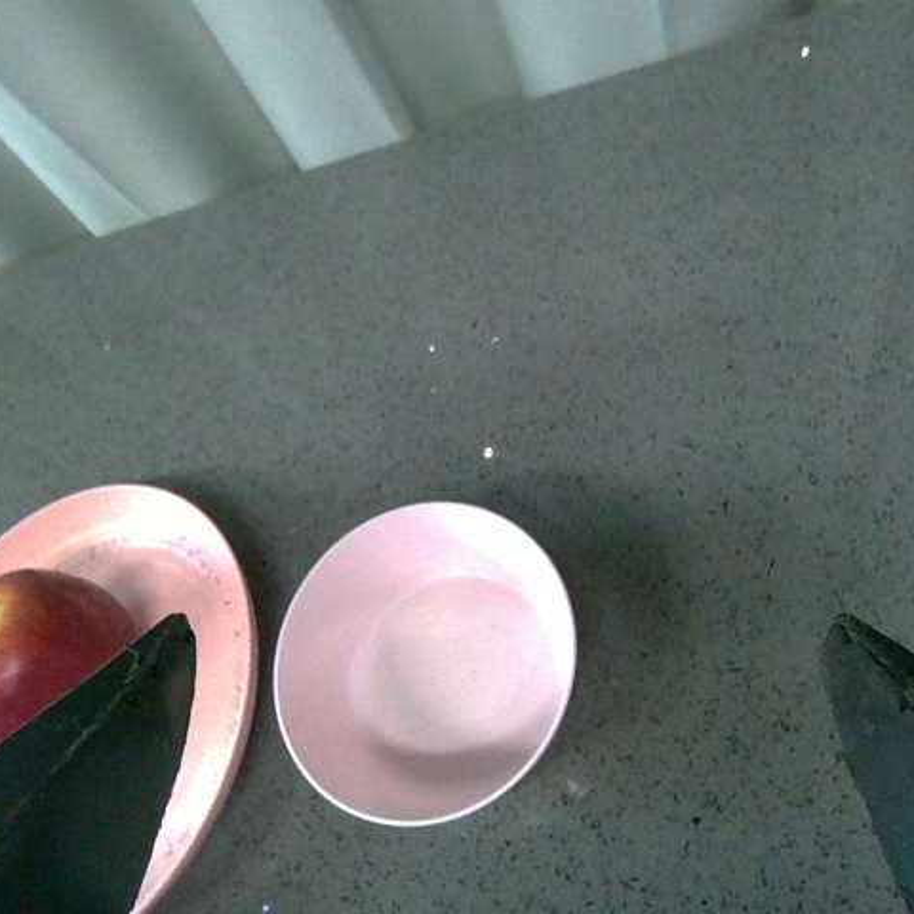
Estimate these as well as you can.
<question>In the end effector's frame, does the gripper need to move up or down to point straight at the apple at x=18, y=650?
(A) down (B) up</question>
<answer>A</answer>
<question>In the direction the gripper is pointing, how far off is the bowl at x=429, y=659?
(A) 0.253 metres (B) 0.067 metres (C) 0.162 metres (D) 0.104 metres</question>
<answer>C</answer>
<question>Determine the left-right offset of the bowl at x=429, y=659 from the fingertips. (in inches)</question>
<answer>Left 0.6 inches.</answer>
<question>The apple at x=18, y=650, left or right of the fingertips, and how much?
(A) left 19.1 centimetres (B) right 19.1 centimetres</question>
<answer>A</answer>
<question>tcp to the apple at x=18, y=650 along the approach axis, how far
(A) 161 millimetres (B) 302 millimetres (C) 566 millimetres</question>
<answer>A</answer>
